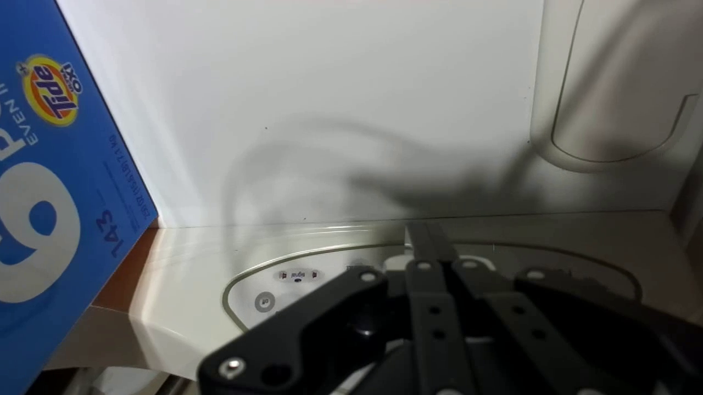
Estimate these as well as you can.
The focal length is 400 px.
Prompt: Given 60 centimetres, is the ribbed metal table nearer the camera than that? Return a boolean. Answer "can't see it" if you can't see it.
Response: can't see it

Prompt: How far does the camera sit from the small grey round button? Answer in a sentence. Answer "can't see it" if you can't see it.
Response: That's 35.8 centimetres.

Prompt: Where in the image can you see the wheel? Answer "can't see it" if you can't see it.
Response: can't see it

